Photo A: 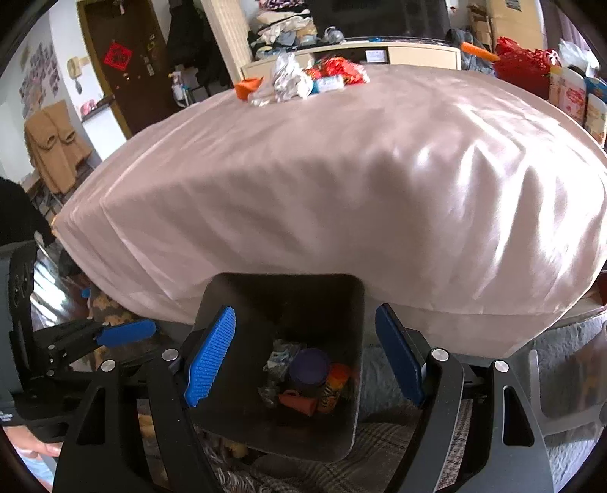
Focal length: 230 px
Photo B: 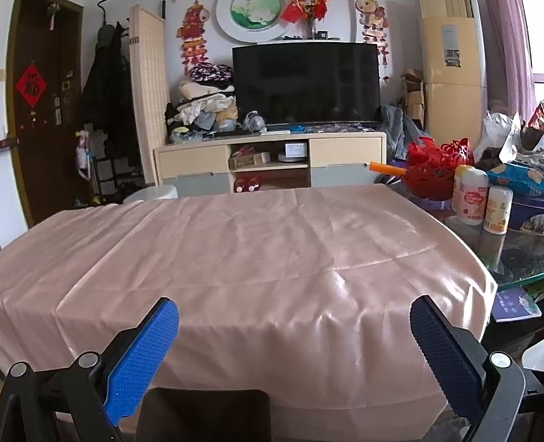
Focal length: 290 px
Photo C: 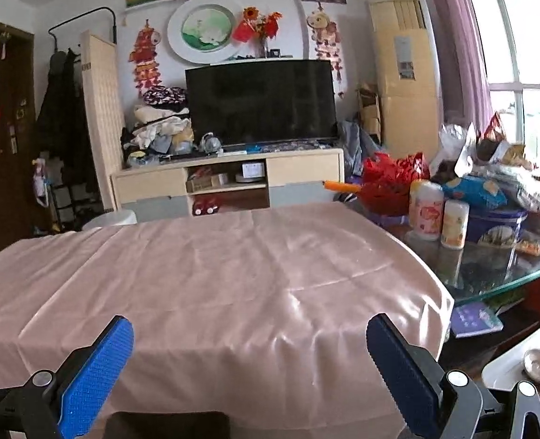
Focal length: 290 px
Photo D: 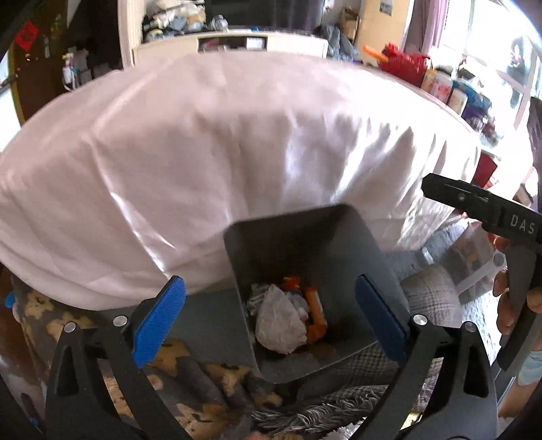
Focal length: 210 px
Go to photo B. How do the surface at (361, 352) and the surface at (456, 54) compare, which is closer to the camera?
The surface at (361, 352)
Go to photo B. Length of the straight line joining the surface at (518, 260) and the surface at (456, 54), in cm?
Around 183.6 cm
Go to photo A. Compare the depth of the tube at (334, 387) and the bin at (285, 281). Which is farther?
The tube
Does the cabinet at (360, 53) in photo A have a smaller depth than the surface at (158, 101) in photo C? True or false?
True
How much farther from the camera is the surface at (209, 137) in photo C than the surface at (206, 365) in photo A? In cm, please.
181.9 cm
